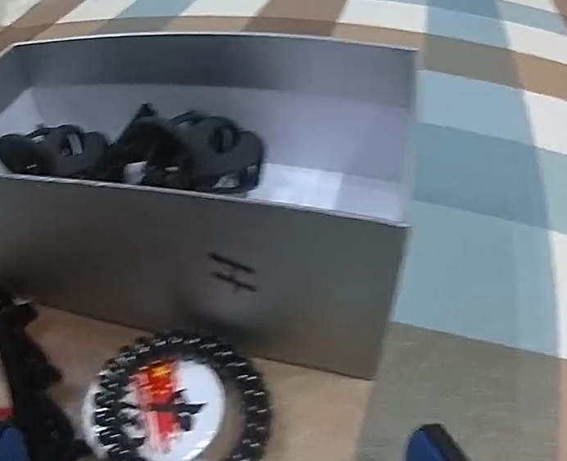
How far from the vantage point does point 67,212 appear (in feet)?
0.43

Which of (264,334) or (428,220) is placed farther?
(428,220)

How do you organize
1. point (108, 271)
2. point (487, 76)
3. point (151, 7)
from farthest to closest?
point (151, 7), point (487, 76), point (108, 271)

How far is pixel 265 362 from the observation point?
0.16 meters

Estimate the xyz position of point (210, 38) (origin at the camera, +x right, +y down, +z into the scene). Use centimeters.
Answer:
(-2.7, -7.6, 18.8)

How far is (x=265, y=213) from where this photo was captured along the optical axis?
113 millimetres

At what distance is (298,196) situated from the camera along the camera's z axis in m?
0.21

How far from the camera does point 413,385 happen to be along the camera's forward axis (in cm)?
14.9

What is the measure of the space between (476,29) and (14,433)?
0.39 meters

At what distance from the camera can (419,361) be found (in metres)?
0.15

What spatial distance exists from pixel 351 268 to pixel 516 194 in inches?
5.20

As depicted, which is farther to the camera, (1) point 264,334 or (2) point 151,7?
(2) point 151,7

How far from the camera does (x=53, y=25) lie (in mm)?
404

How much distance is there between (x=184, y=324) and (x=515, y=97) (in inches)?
9.35

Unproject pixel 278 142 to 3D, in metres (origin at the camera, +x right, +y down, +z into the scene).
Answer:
(-0.002, -0.038, 0.215)

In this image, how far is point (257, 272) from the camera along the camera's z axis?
5.04 inches

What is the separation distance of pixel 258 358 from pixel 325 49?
113 mm

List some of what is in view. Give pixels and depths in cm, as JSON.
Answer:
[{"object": "black hair clip", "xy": [32, 383], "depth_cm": 14.0}, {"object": "open grey box", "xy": [122, 244], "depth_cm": 13.4}]
